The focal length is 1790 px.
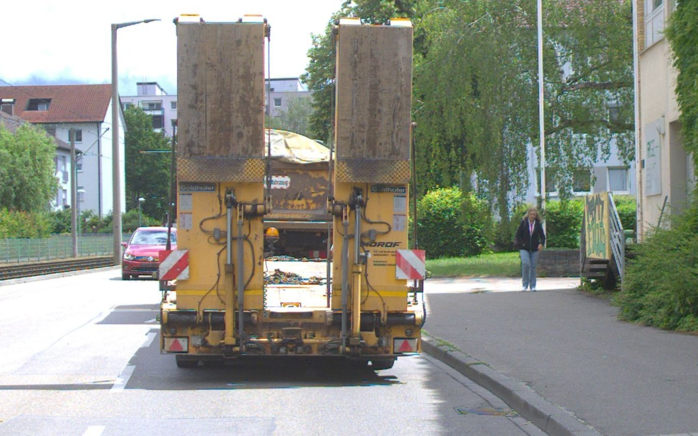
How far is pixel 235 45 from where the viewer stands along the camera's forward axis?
54.3 feet

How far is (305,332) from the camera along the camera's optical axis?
55.6 ft

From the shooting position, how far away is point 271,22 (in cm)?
1660

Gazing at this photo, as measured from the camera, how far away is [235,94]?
1655cm

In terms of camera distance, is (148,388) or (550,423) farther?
(148,388)

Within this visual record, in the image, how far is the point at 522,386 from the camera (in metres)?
16.4

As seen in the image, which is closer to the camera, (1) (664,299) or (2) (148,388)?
(2) (148,388)

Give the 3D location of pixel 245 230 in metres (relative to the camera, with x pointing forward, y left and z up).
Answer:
(16.54, 0.95, -0.12)

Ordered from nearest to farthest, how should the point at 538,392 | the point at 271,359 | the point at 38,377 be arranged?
1. the point at 538,392
2. the point at 271,359
3. the point at 38,377

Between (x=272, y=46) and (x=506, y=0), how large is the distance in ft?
110

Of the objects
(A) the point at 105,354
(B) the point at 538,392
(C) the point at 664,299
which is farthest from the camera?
(C) the point at 664,299

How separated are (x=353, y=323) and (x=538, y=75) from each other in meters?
35.4

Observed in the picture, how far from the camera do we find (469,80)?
49.1 m

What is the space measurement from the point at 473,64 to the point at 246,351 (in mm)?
33487

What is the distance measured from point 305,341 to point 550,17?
32425 millimetres

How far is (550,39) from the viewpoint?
161 feet

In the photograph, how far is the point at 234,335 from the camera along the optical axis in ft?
55.3

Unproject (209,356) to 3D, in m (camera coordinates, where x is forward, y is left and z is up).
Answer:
(16.87, 1.32, -1.29)

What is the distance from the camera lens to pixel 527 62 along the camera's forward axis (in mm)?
48326

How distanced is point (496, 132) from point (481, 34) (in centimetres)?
278

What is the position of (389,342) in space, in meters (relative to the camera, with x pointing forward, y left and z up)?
(16.88, -0.38, -1.16)

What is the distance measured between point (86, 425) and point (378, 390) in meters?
4.13

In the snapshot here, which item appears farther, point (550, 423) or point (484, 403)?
point (484, 403)
